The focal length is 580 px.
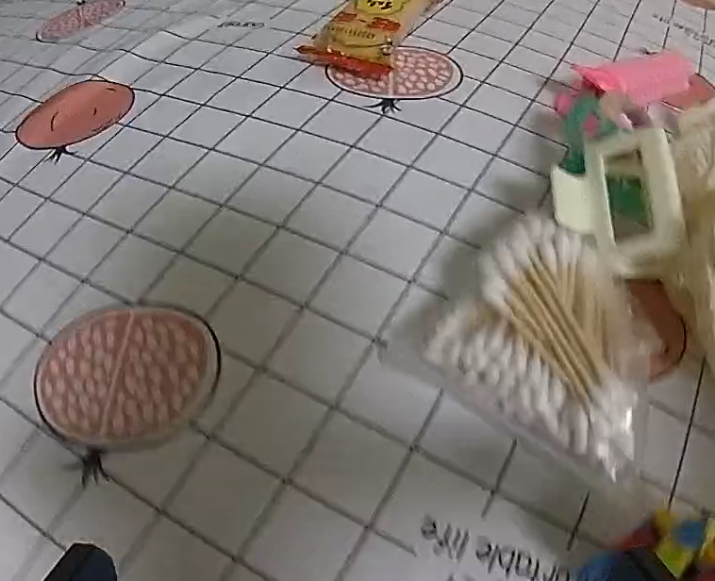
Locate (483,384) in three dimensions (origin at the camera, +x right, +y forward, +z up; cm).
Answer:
(3.9, 17.4, -2.8)

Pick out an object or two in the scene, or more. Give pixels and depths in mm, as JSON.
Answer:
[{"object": "white gridded pomegranate-print tablecloth", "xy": [267, 227], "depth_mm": 235}]

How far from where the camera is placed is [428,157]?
0.261 m

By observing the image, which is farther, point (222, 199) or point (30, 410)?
point (222, 199)

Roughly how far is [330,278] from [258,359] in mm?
43

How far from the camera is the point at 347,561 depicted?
15.6 centimetres

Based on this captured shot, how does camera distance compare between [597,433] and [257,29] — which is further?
[257,29]

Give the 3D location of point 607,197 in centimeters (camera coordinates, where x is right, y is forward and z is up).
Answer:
(9.7, 21.0, 3.9)

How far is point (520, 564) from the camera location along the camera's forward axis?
0.509 ft

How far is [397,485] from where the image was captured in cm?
17.1

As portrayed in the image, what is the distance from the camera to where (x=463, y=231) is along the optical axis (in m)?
0.234

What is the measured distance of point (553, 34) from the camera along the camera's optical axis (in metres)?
0.345

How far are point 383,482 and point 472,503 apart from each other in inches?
1.12

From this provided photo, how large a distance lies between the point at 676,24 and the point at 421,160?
304mm

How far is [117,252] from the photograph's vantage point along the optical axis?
22.9 centimetres

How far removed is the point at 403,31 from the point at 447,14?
2.88 inches

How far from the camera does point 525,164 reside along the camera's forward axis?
26.1 centimetres

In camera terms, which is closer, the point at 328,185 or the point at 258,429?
the point at 258,429
